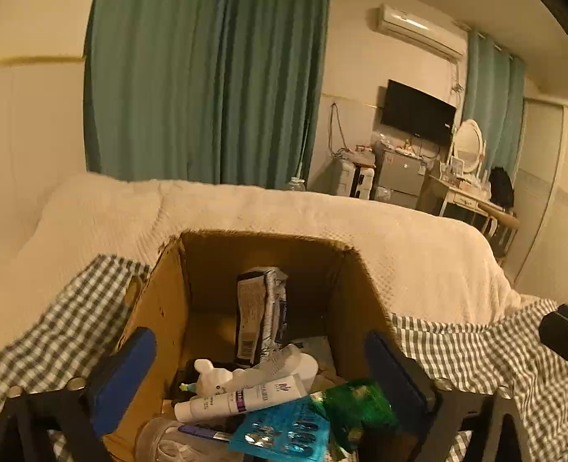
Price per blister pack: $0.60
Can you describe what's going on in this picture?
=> A robot gripper reaches over an open cardboard box holding tubes, a blister pack and other small items. The box sits on black and white checked fabric in front of a cream blanket. Behind it is a bedroom with green curtains, a wall-mounted screen and an air conditioner.
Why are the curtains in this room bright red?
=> They aren't red; the curtains are a bluish green.
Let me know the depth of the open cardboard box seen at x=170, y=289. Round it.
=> 10 in
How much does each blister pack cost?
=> Each blister pack costs $0.60.
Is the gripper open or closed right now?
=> It's open.
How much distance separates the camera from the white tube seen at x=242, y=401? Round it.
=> 6 in
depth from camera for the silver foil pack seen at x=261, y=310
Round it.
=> 10 in
